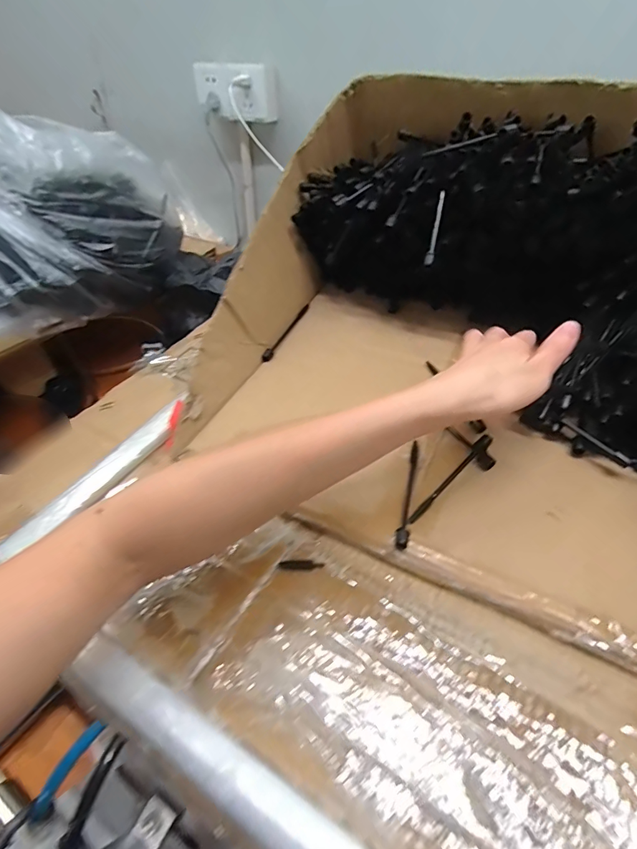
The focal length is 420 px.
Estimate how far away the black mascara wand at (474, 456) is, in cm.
33.5
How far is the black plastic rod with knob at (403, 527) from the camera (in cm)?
33.5
